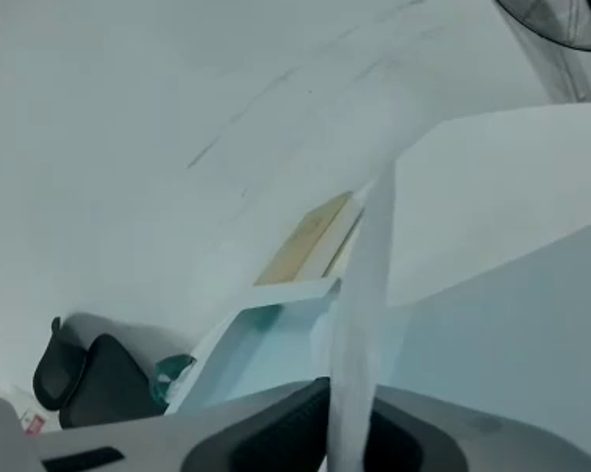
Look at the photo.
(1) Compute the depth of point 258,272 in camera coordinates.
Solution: Around 62 cm.
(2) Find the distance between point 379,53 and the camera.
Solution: Around 52 cm.
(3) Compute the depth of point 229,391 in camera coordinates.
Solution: Around 30 cm.
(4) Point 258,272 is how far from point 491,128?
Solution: Around 61 cm.
